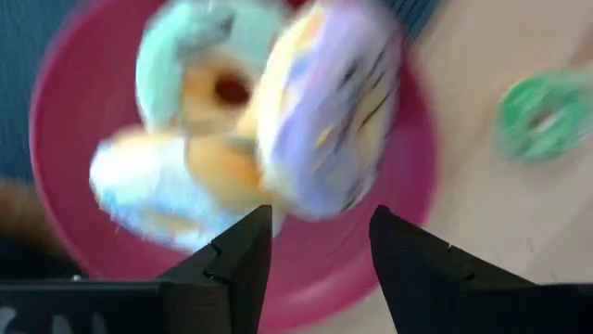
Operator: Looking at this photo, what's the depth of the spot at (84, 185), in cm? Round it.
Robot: 16 cm
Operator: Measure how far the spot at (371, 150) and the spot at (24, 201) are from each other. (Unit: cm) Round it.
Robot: 20 cm
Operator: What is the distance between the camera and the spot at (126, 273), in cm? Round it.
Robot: 17 cm
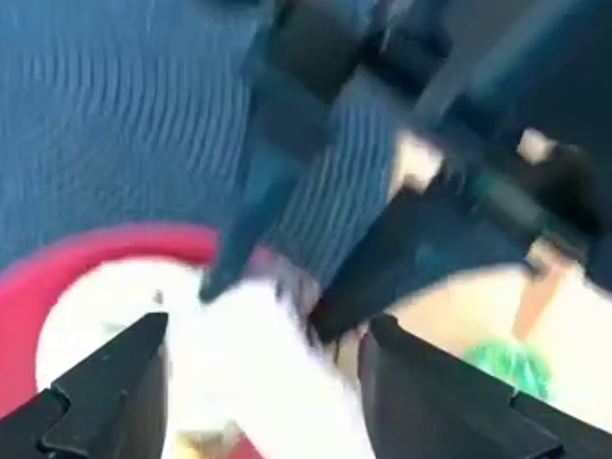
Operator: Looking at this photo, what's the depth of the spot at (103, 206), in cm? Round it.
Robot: 25 cm
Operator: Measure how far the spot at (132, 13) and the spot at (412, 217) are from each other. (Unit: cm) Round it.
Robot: 17 cm
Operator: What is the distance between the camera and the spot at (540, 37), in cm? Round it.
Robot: 12 cm
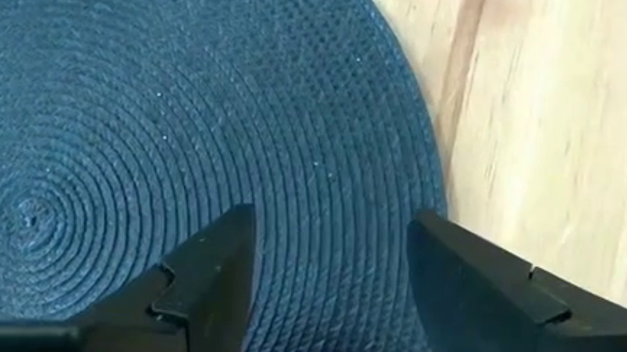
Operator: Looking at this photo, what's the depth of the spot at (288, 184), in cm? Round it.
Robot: 22 cm
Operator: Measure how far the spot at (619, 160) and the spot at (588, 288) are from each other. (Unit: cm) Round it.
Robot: 6 cm
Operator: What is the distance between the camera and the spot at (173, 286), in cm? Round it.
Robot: 7 cm
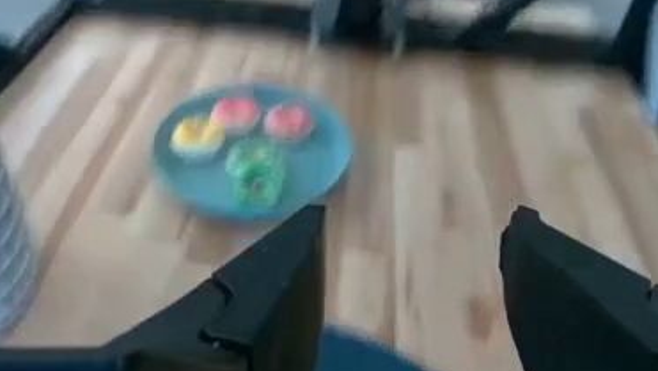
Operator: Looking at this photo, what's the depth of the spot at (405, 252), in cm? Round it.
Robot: 49 cm
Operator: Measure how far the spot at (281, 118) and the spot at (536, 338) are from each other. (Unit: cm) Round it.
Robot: 52 cm
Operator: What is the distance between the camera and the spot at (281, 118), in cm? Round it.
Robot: 59 cm
